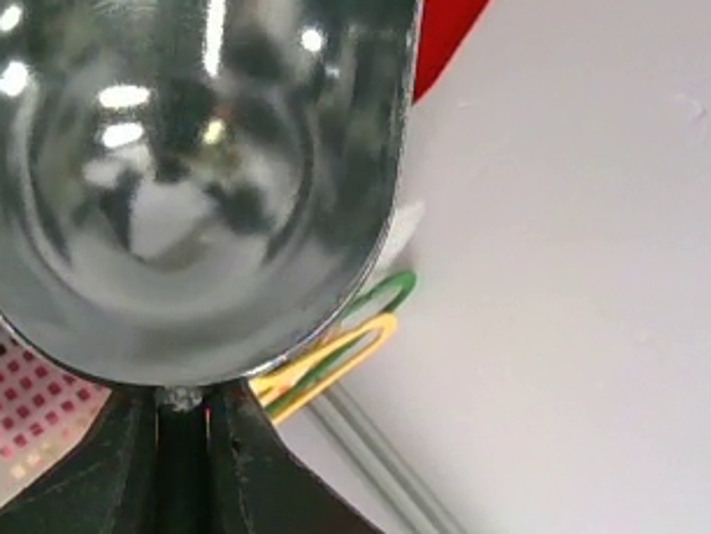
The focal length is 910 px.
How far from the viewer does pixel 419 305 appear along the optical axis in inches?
29.04

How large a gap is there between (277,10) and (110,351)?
0.049 meters

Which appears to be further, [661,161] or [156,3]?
[661,161]

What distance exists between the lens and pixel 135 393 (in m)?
0.123

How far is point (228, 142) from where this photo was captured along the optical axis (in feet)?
0.378

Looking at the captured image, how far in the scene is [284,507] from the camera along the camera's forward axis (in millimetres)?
90

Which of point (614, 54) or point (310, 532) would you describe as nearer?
point (310, 532)

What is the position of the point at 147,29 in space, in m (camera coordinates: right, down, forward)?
(-0.025, -0.029, 0.108)

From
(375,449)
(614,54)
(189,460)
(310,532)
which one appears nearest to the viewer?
(310,532)

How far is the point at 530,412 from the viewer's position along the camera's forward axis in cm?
71.1

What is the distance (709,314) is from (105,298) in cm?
52.8

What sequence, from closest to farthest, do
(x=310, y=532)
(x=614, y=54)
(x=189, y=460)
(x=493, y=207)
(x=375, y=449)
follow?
(x=310, y=532) < (x=189, y=460) < (x=614, y=54) < (x=493, y=207) < (x=375, y=449)

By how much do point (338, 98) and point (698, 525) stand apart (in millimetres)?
619

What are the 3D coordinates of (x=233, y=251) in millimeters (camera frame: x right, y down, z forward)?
(-16, -2, 119)

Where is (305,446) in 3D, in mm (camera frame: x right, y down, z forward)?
(-46, 161, 820)

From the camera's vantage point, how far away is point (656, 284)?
0.598 metres

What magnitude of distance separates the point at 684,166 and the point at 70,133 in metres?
0.498

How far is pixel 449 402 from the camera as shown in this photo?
766 mm

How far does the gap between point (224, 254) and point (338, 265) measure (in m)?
0.016

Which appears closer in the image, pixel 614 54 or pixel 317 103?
pixel 317 103

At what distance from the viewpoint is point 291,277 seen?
0.404 feet

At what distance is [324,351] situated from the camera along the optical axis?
2.170 feet

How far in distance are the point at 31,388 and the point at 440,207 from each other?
327mm
